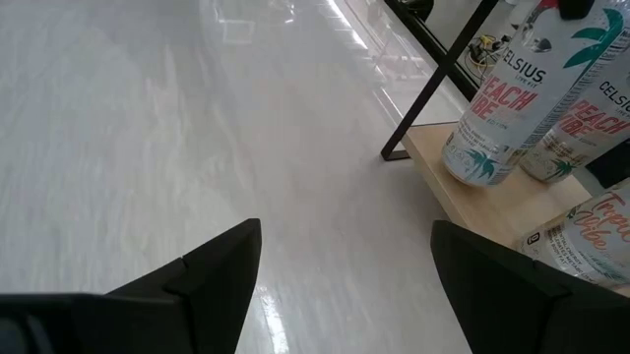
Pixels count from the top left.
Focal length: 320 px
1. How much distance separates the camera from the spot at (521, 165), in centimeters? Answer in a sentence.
I'd say 33.6cm.
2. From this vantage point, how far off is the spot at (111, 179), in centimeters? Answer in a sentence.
It's about 23.7cm away.
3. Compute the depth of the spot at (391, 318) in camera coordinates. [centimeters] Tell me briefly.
Around 24.2cm.
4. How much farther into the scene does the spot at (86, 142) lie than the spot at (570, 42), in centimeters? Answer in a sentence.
It's 5.4cm deeper.
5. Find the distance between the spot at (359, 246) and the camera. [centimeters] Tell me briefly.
Maybe 27.2cm.
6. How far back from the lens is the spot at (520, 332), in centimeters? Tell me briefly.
About 6.7cm.
